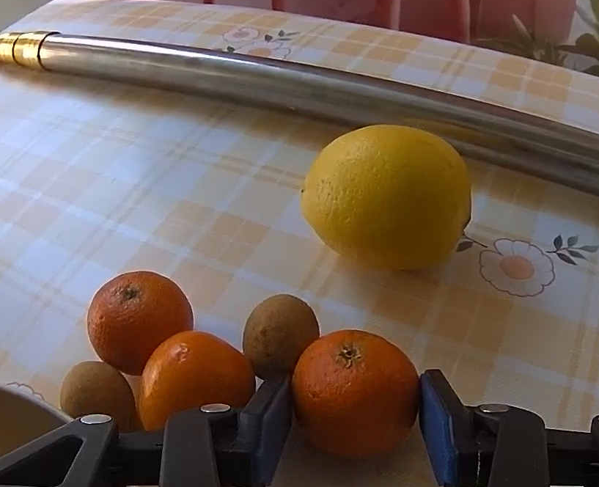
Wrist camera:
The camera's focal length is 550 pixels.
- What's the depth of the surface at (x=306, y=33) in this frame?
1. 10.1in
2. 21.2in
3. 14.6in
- 3
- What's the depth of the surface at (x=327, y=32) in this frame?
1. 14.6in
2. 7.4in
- 1
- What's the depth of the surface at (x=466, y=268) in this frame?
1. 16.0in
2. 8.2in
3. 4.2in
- 2
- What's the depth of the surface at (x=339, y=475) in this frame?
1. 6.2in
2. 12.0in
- 1
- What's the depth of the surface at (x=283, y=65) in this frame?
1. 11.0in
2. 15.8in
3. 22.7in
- 1
